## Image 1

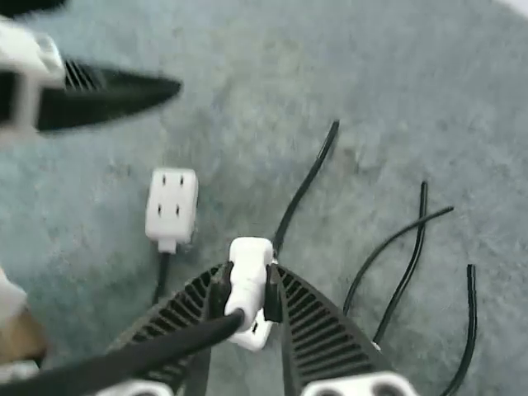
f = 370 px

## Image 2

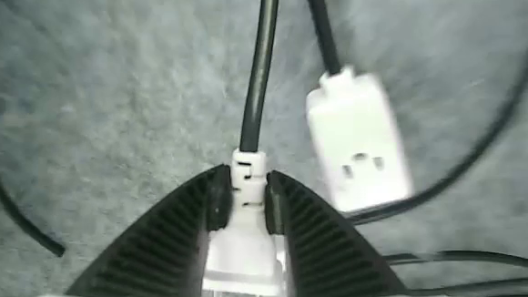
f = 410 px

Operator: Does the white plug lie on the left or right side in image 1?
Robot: Left.
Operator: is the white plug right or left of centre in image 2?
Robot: Right.
